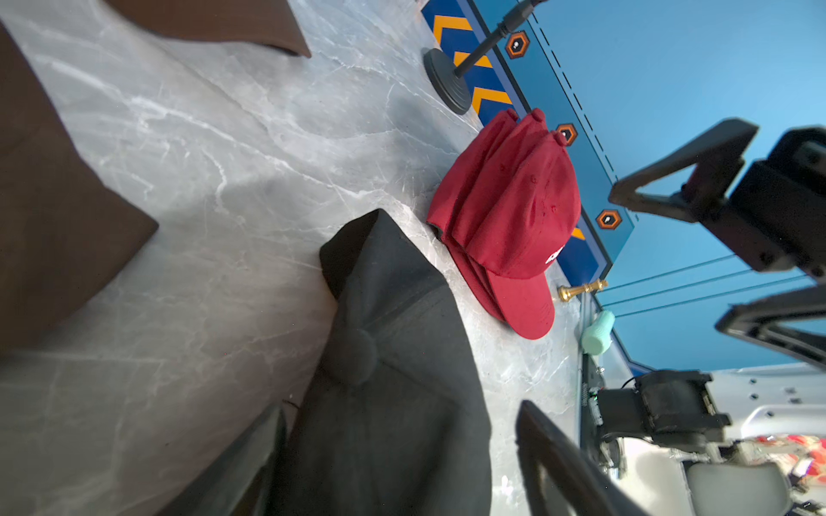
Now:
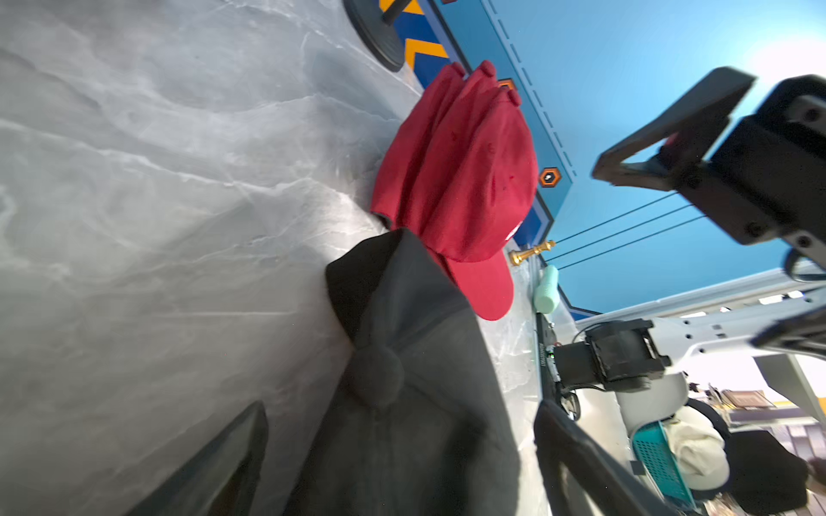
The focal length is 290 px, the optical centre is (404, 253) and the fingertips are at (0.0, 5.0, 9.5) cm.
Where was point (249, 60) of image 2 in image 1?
[351, 104]
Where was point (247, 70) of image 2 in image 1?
[349, 111]
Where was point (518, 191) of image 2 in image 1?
[559, 219]
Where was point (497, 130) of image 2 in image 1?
[540, 164]
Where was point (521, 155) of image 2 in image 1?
[564, 188]
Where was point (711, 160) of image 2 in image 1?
[731, 198]
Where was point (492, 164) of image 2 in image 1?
[533, 192]
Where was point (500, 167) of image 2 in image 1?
[541, 196]
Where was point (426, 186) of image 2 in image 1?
[474, 206]
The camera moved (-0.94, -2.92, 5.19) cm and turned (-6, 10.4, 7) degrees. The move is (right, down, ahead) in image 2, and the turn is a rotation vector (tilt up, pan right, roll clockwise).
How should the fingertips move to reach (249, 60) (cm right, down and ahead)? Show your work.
In image 1: (351, 104)
Lens distortion: small, but non-square pixels can throw off triangulation
Depth ≈ 22.0 cm
Right of the camera ≈ -11.7 cm
Down from the camera ≈ -13.7 cm
From the fingertips = (right, down, depth) - fingertips = (-11.7, -13.7, 22.0) - (0.0, 5.0, 9.5) = (-11.7, -18.7, 12.5) cm
Between the fingers? no
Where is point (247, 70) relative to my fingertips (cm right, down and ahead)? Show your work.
In image 1: (349, 111)
Lens distortion: small, but non-square pixels can throw off triangulation
Depth ≈ 21.5 cm
Right of the camera ≈ -11.6 cm
Down from the camera ≈ -12.7 cm
From the fingertips = (right, down, depth) - fingertips = (-11.6, -12.7, 21.5) - (0.0, 5.0, 9.5) = (-11.6, -17.7, 12.0) cm
Between the fingers? no
